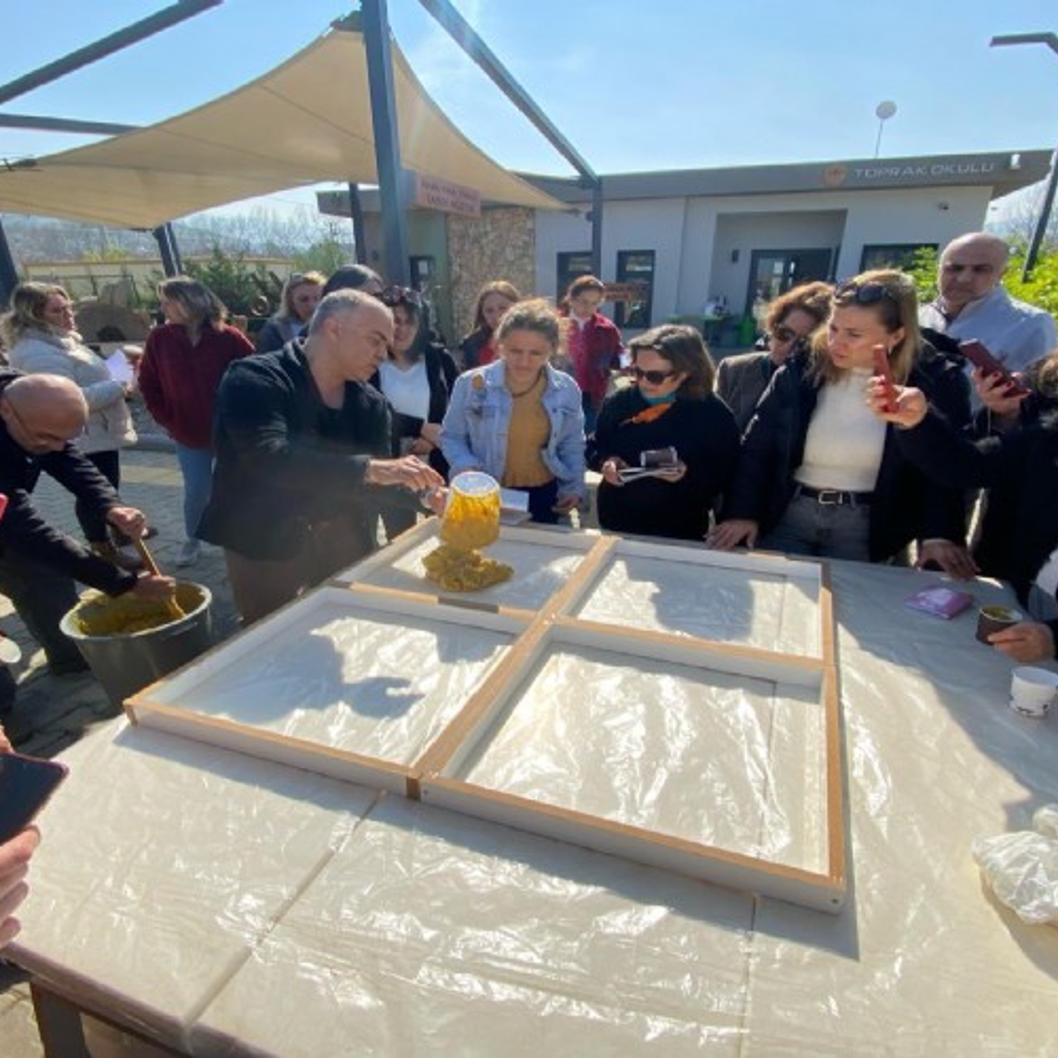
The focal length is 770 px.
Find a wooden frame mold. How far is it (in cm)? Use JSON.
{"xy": [527, 659], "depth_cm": 128.4}
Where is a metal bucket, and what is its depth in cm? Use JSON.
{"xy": [138, 646], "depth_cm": 165.7}
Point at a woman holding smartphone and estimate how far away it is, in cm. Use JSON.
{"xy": [843, 443], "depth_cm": 177.8}
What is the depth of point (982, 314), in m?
2.494
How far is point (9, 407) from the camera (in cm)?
168.5
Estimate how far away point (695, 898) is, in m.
0.901
